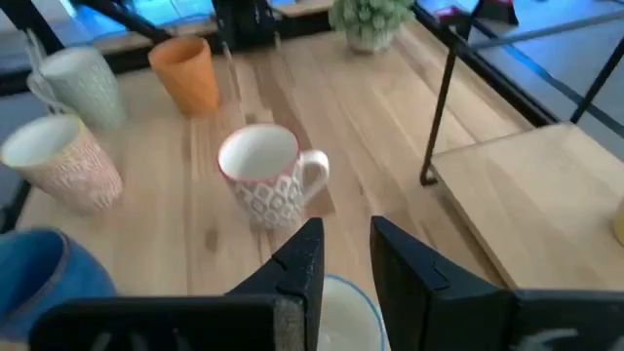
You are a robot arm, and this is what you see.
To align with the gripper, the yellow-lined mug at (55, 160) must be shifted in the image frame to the right.
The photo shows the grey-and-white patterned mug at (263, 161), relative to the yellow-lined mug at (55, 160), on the right.
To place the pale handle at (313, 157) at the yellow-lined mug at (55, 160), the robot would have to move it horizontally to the left in the image.
